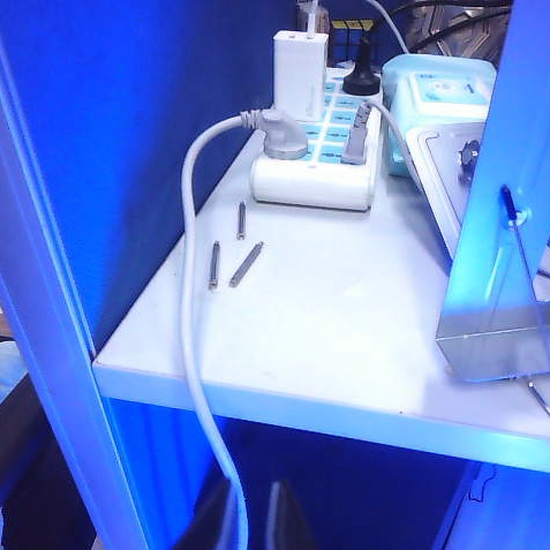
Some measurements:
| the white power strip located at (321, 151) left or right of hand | Right. |
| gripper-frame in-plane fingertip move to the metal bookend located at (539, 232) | 11.7 centimeters right; 2.2 centimeters down. |
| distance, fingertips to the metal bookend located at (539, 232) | 20.2 centimeters. |
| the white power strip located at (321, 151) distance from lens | 42.4 centimeters. |
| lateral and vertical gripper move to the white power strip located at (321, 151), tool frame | 1.8 centimeters right; 3.6 centimeters down. |
